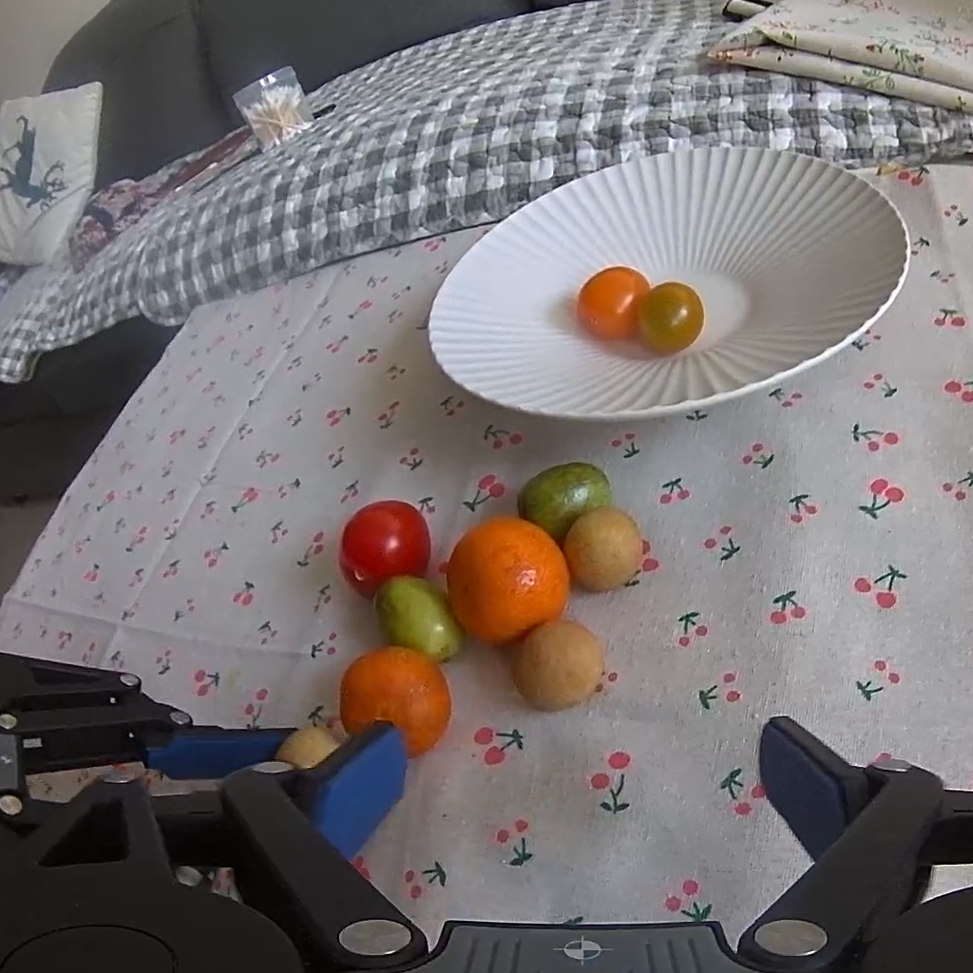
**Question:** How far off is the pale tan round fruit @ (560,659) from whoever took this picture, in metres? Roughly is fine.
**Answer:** It's roughly 0.21 metres from the lens.

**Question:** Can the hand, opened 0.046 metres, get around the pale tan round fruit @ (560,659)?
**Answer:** yes

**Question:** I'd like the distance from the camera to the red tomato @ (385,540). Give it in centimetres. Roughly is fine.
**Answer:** Approximately 25 centimetres.

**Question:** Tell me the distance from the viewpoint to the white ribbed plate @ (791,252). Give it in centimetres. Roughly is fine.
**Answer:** 30 centimetres.

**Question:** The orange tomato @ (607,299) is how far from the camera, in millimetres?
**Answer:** Around 301 millimetres.

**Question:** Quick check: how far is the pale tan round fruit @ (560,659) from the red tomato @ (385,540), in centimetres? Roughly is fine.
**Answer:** About 9 centimetres, straight-line.

